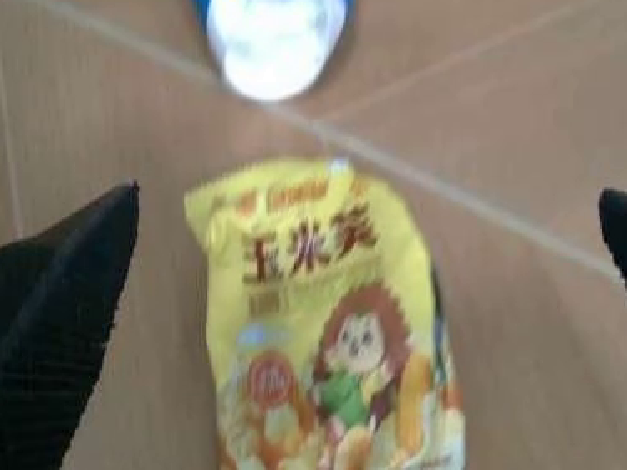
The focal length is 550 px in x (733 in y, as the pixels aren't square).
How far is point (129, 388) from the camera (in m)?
0.24
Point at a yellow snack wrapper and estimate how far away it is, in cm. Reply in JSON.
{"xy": [303, 422], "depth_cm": 22.0}
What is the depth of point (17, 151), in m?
0.28
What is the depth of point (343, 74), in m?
0.29
